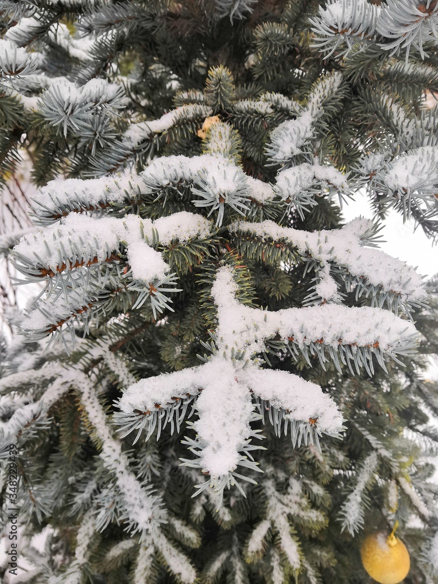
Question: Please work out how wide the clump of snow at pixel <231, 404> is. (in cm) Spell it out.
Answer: twenty centimetres

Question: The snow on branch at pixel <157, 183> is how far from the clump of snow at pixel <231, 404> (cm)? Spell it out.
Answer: twenty-five centimetres

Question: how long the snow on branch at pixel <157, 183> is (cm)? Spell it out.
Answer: twenty-five centimetres

